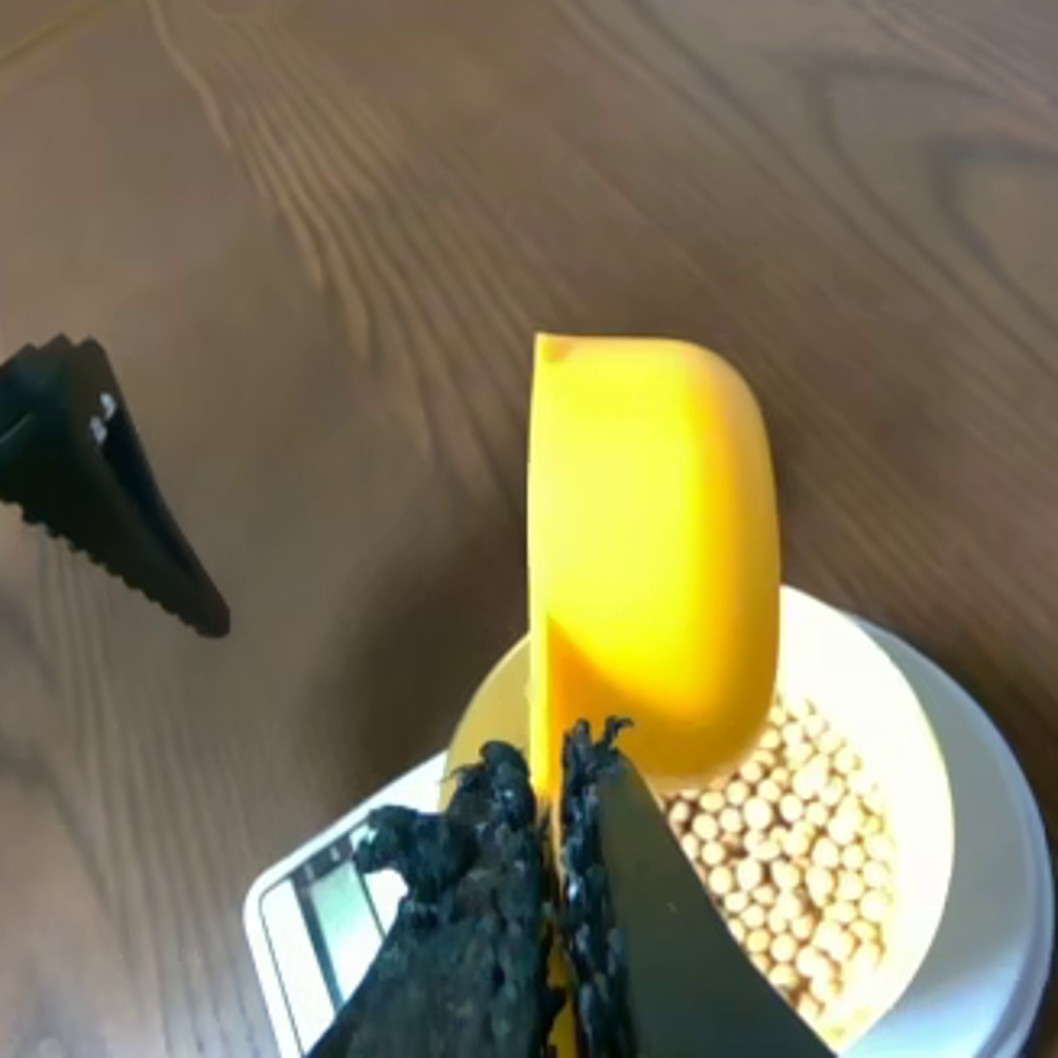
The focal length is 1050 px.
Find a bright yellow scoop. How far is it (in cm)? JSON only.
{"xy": [651, 509], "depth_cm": 11.4}
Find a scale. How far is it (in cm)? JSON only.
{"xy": [315, 910], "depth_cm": 32.4}
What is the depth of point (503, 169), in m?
0.522
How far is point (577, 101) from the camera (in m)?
0.535
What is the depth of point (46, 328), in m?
0.573
